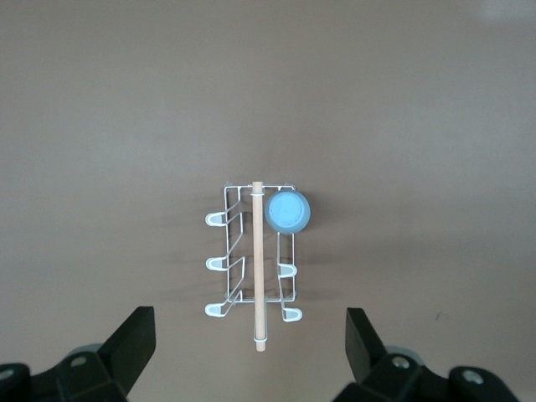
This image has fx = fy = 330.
the holder located at [216, 263] side relative to gripper (left/right) - left
the cup located at [288, 211] side relative to gripper (left/right) - right
depth of the cup located at [288, 211] - 472 mm
